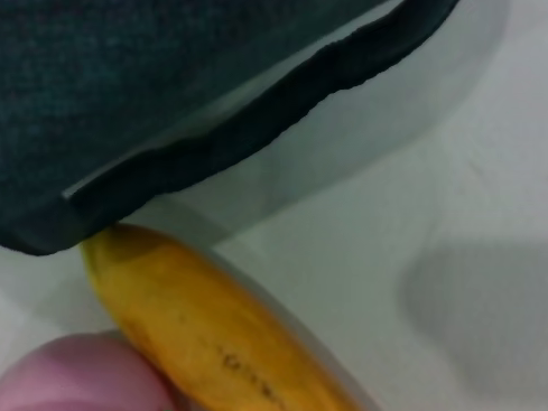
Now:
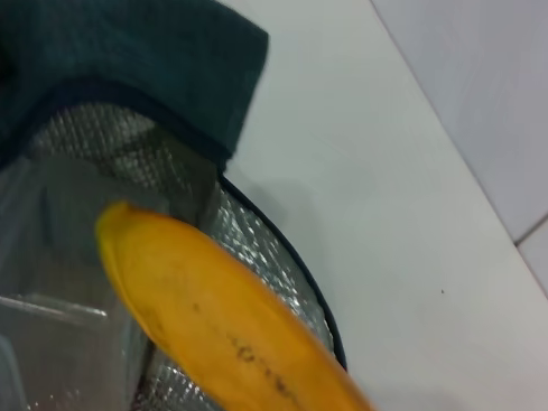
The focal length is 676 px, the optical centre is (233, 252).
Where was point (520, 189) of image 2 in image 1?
out of view
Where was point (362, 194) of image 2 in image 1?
out of view
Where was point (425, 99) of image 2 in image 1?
out of view
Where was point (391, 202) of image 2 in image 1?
out of view
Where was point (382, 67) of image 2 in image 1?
out of view
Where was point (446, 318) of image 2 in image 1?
out of view
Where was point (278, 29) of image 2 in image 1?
out of view
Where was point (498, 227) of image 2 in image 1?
out of view
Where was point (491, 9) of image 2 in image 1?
out of view
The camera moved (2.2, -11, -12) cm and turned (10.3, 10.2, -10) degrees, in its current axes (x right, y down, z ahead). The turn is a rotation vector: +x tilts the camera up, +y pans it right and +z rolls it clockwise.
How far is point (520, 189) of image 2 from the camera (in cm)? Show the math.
In image 1: out of view, so can't triangulate
Depth by eye ≈ 41.7 cm
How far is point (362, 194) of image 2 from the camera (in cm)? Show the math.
In image 1: out of view, so can't triangulate
Depth by eye ≈ 46.5 cm
